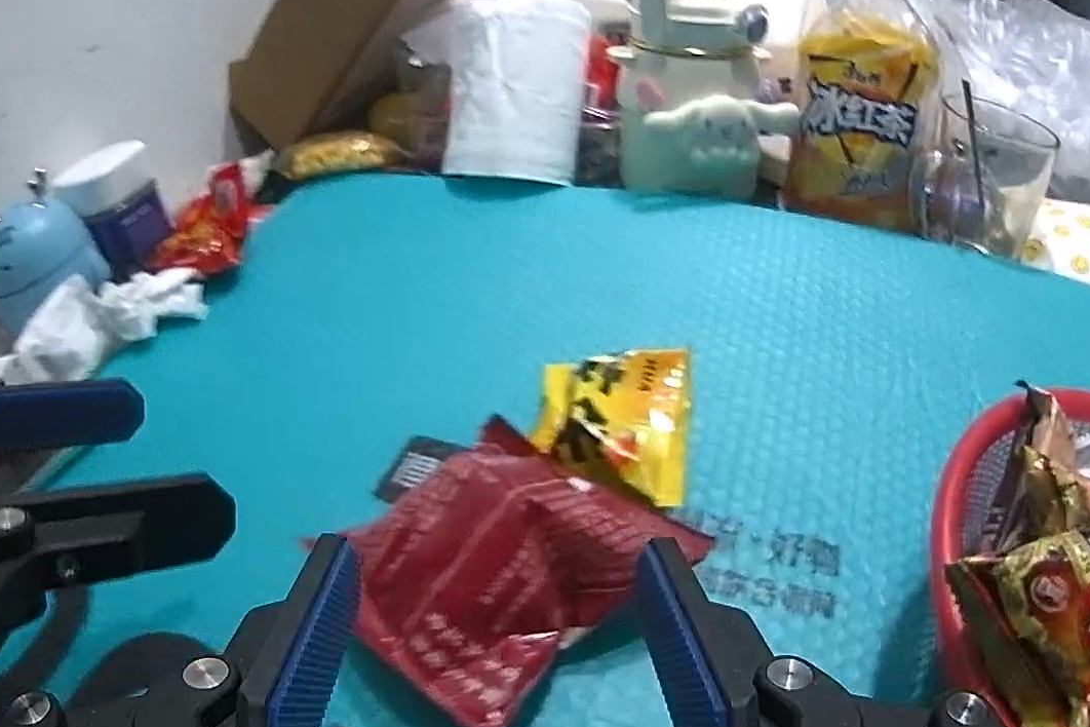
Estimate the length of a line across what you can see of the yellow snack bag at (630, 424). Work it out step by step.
Physical size ≈ 5.8 cm
Opposite edges: (540, 417), (687, 429)
Size in pixels = √((687 − 540)² + (429 − 417)²) = 147 px
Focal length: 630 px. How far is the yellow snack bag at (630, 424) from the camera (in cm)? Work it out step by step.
Distance from the camera = focal length × physical size / size in pixels = 630 × 5.8 / 147 = 24.9 cm
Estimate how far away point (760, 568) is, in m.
0.208
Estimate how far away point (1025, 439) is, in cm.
16.0
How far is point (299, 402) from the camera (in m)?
0.298
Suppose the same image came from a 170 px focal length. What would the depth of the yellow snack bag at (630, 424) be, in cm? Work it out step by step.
Distance from the camera = focal length × physical size / size in pixels = 170 × 5.8 / 147 = 6.7 cm
